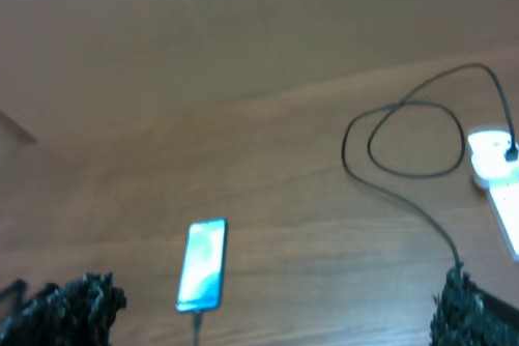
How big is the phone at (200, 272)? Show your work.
Real size ≈ 15.9 cm
Edge pixels: (197, 311), (206, 221)
Size in pixels = √((206 - 197)² + (311 - 221)²) = 90 px
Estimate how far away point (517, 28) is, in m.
0.65
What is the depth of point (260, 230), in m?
0.58
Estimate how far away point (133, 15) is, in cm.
70.2
